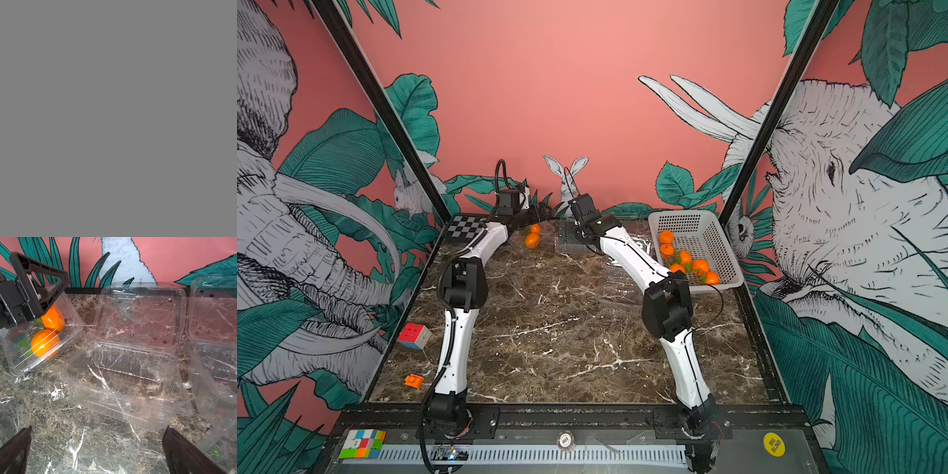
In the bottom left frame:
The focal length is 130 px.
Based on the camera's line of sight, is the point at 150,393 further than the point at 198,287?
No

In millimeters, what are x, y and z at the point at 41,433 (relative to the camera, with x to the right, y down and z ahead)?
(-168, 158, 261)

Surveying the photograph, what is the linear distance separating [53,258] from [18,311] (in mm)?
217

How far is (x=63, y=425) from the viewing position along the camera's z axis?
0.26 metres

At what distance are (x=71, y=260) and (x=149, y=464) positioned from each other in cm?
40.7

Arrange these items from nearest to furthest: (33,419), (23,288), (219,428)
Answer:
1. (23,288)
2. (219,428)
3. (33,419)

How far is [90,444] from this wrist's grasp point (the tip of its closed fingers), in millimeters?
194

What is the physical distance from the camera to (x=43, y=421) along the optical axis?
0.874ft

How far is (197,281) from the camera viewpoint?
0.989 ft

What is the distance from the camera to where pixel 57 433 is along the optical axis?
0.848 ft

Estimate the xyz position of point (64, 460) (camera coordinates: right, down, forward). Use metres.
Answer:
(-0.108, 0.196, 0.244)

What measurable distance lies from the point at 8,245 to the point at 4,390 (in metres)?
0.32

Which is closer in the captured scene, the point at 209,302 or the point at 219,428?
the point at 219,428

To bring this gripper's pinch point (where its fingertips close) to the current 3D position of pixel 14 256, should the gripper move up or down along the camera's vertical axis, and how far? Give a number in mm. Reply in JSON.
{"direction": "up", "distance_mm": 149}

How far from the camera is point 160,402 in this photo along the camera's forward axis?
0.853 feet

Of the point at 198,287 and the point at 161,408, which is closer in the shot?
the point at 161,408

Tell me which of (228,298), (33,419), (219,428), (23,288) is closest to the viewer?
(23,288)

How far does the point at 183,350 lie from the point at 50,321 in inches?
10.54

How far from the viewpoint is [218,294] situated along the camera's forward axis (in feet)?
0.99

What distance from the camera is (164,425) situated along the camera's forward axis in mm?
249

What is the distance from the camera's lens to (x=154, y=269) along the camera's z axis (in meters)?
0.29

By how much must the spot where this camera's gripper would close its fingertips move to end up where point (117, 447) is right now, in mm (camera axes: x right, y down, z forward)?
(12, 106, 152)

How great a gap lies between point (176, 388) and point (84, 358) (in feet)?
0.63

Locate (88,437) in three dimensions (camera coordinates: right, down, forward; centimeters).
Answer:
(-6.0, 15.1, 25.2)

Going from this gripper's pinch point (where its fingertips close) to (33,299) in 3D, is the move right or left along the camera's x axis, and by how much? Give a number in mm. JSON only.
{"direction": "left", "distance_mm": 81}

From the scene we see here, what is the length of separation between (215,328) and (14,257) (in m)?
0.33

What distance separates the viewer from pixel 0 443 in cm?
26.1
